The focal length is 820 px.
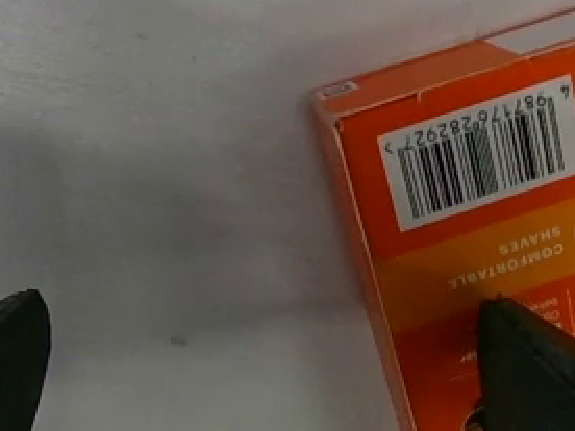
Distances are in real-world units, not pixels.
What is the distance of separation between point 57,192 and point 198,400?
55 mm

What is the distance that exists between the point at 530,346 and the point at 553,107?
4.6 cm

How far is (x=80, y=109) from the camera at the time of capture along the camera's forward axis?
151 mm

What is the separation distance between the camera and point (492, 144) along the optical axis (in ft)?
0.47

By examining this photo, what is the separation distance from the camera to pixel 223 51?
152 millimetres

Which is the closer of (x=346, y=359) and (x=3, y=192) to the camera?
(x=3, y=192)

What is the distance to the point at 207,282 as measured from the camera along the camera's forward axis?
0.549ft

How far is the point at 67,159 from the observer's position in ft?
0.50

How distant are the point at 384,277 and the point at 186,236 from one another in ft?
0.13

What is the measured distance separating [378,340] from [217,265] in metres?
0.04

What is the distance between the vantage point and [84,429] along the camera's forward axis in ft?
0.57

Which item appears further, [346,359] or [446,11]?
[346,359]

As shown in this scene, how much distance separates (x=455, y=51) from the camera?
0.15 m

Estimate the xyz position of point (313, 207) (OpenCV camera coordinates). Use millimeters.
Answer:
(5, -2, 166)

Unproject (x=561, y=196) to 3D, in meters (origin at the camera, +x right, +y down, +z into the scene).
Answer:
(0.050, -0.003, 0.148)

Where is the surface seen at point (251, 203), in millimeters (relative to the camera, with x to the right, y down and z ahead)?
(-7, -2, 163)

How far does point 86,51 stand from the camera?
14.7 centimetres

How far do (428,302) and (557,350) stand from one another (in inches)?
1.57

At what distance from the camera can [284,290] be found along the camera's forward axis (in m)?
0.17

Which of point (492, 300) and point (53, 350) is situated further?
point (53, 350)
